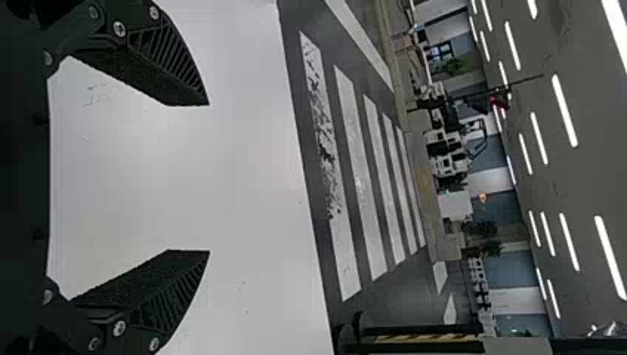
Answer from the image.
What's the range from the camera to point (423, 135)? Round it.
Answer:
roughly 798cm
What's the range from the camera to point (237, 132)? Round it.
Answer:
roughly 47cm
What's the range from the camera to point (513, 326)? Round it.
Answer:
roughly 1274cm
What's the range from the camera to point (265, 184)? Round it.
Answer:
roughly 51cm
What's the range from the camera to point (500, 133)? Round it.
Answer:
roughly 1363cm
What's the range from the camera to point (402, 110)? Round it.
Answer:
roughly 648cm
